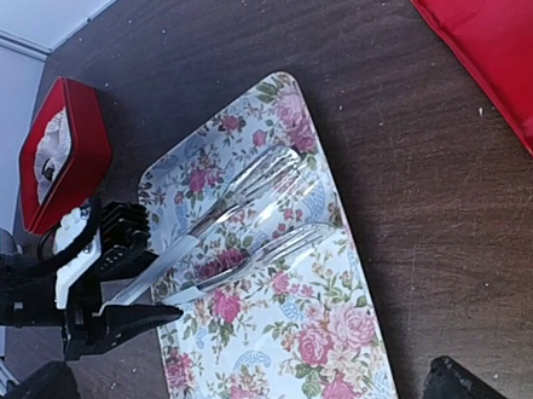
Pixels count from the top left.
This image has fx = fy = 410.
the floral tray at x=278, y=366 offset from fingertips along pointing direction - 14 centimetres
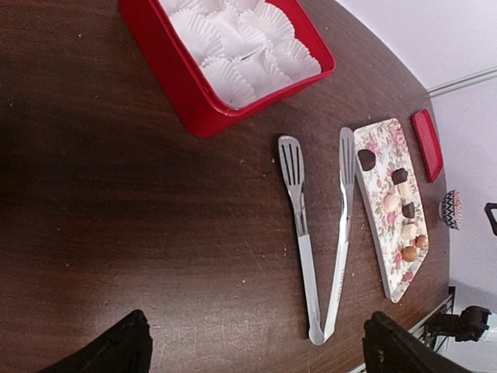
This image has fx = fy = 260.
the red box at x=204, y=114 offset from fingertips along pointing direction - 14 centimetres
